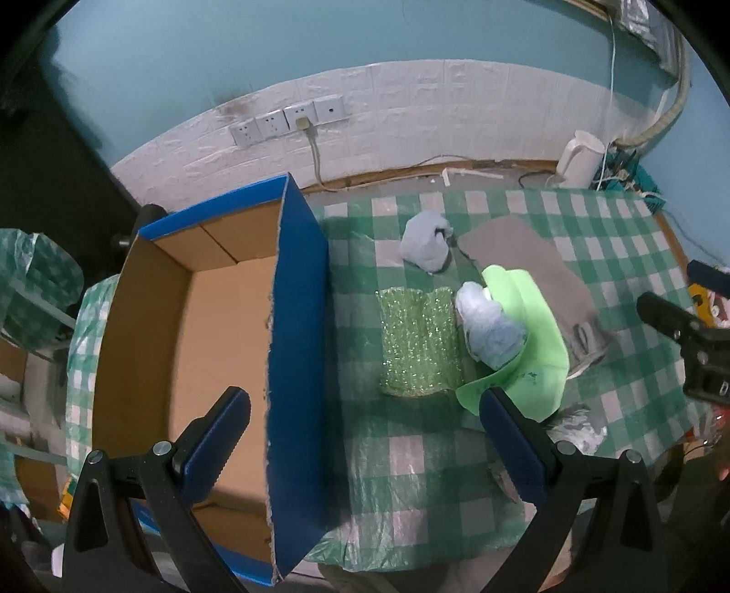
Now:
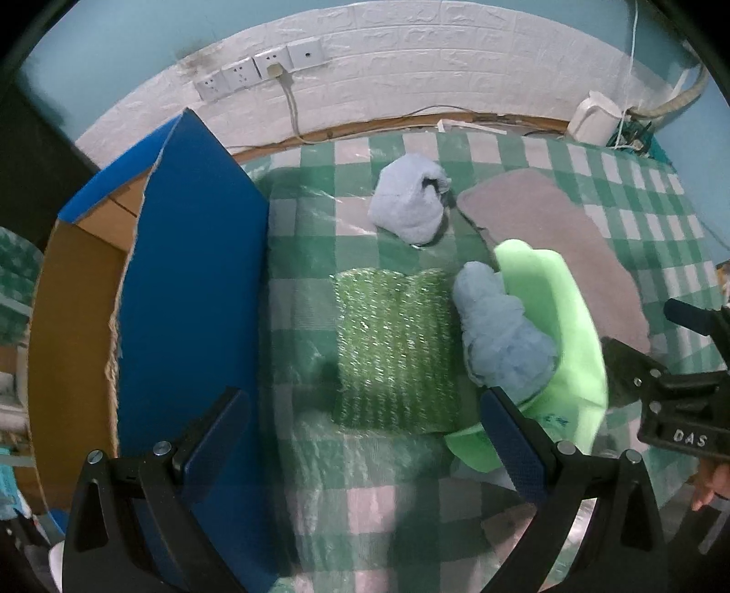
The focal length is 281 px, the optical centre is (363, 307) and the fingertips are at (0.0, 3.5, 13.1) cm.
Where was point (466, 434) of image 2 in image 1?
[469, 386]
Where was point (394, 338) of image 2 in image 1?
[419, 330]
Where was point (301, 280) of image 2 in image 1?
[356, 294]
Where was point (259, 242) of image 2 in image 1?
[324, 268]
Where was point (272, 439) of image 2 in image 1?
[336, 401]
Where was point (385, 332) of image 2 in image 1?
[413, 327]
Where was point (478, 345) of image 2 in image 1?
[473, 330]
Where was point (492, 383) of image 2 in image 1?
[483, 355]
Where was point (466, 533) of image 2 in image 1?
[477, 475]
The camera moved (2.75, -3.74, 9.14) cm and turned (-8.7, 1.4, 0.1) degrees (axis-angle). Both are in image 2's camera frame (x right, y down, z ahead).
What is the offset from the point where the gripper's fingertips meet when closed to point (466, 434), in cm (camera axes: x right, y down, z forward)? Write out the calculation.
In image 1: (469, 386)
Lens distortion: too large to triangulate
Depth ≈ 14.0 cm
Right of the camera ≈ 5.8 cm
Down from the camera ≈ 7.2 cm
Offset = (right, down, depth) - fingertips = (5.8, 7.2, 14.0) - (0.0, 3.5, 13.1) = (5.8, 3.7, 0.9) cm
Between the fingers? no
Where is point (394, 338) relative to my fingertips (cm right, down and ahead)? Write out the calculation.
In image 1: (419, 330)
Lens distortion: small
With the camera's turn undone = (419, 330) rotated by (8.7, -1.4, -0.1) degrees = (412, 287)
Parallax in y = 287 - 338 = -51 px
Pixels from centre = 287 - 307 = -20 px
Depth = (focal length × move down - pixels from centre × move ahead) / parallax = (281 × (-3.74) - (-20) × 9.14) / (-51) = (-1050.94 - (-182.8)) / (-51) = -868.14 / (-51) = 17.0 cm
Right of the camera = (x - centre x) × depth / focal length = (394 - 363) × 17.0 / 281 = 1.9 cm
Down from the camera = (y - centre y) × depth / focal length = (338 - 307) × 17.0 / 281 = 1.9 cm
Offset = (right, down, depth) - fingertips = (1.9, 1.9, 17.0) - (0.0, 3.5, 13.1) = (1.9, -1.6, 3.9) cm
Between the fingers? no
